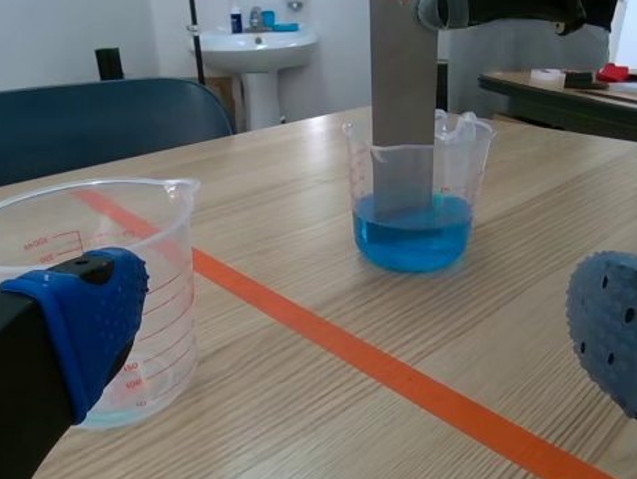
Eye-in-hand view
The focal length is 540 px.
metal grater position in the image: not in frame
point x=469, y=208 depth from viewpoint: 345 millimeters
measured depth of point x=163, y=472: 202 millimeters
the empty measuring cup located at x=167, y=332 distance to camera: 218 millimeters
